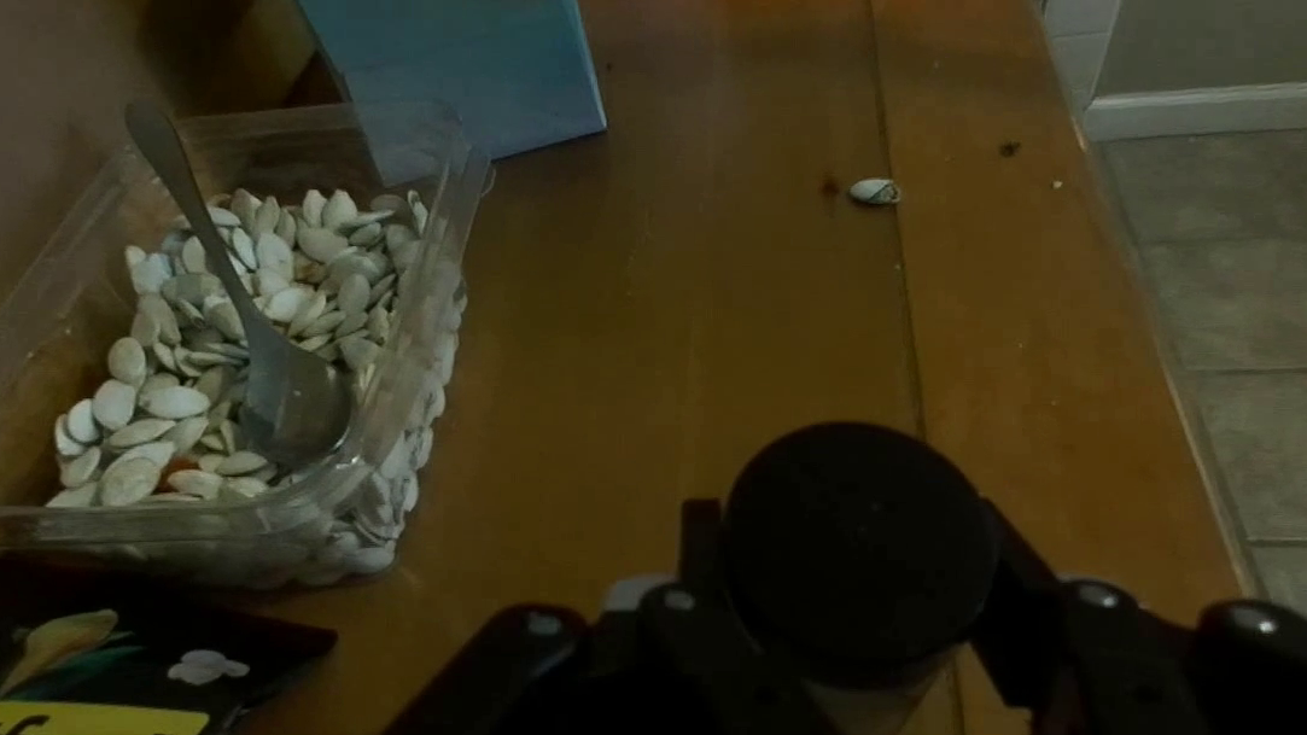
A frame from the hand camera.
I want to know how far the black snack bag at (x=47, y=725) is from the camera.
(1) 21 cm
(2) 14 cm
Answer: 1
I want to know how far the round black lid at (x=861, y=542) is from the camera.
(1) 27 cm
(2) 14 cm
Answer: 2
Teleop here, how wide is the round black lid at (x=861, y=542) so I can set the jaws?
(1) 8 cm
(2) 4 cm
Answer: 2
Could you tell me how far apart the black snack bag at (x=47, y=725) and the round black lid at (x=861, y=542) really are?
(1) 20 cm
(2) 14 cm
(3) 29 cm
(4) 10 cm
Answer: 1
